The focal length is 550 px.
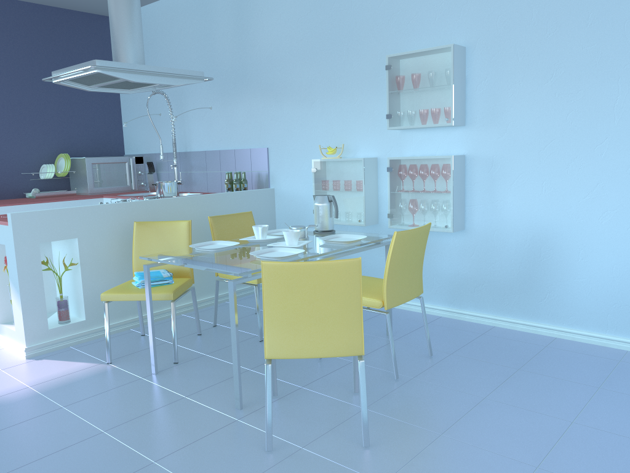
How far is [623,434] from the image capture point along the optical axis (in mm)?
2002

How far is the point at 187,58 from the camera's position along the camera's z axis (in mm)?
4850

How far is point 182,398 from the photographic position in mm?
2427

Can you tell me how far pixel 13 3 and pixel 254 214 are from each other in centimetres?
297

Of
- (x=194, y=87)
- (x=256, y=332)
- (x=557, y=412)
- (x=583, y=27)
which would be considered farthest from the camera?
(x=194, y=87)

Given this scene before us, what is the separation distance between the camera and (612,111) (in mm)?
2725

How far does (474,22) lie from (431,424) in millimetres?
2240

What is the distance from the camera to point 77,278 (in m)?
3.23

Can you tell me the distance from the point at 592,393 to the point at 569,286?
0.78 meters

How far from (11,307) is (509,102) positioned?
314 cm

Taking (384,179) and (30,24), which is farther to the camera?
(30,24)

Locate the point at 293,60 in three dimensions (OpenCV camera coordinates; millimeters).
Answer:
(-157, -1307, 4045)

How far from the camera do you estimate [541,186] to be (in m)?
3.00

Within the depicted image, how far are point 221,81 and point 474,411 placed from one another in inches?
135

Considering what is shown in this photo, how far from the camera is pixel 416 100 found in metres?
3.25

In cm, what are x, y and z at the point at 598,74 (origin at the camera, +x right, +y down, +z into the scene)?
(142, -81, 274)

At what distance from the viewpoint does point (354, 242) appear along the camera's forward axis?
2853 millimetres

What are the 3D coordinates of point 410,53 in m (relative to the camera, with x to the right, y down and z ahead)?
(0.56, -1.08, 3.24)

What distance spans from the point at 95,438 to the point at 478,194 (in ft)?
7.80

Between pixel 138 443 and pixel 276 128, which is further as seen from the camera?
pixel 276 128

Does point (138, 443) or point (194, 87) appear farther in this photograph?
point (194, 87)

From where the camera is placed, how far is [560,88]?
9.42 ft

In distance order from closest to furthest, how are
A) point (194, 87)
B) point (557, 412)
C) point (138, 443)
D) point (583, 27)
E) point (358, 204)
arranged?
point (138, 443)
point (557, 412)
point (583, 27)
point (358, 204)
point (194, 87)
